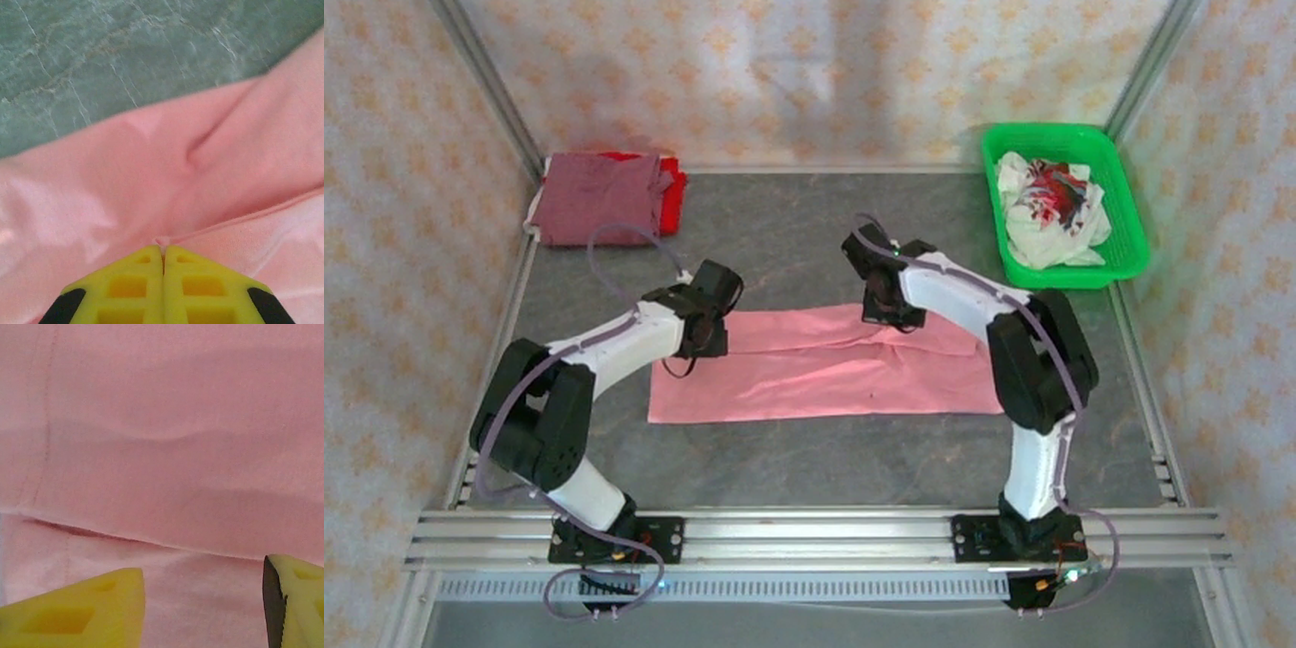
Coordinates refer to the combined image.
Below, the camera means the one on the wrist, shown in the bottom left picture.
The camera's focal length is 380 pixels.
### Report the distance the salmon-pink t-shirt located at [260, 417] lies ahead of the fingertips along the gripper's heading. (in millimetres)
49 mm

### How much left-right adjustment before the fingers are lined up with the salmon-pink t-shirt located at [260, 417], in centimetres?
1.9 cm to the right

